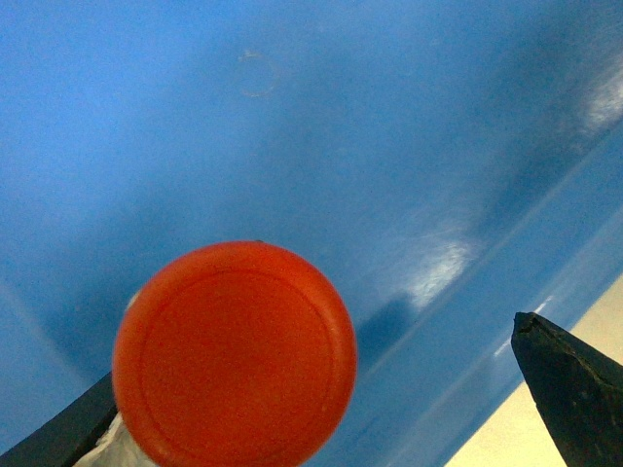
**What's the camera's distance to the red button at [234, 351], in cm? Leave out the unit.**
6.0

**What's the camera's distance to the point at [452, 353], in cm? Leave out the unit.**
11.6

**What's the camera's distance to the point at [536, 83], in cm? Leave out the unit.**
15.2

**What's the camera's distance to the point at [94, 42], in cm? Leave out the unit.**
13.1

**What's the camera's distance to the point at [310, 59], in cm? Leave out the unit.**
14.2

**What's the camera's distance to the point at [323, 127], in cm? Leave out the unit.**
14.0

